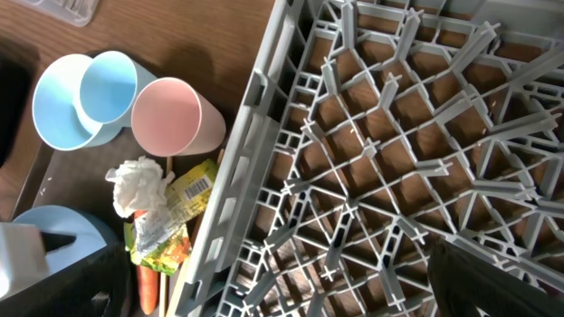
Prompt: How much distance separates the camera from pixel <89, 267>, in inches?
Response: 2.9 inches

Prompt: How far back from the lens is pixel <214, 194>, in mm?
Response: 247 millimeters

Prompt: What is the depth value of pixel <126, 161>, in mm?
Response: 359 millimeters

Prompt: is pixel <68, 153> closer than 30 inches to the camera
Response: Yes

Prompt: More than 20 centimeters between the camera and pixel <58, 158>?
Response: Yes

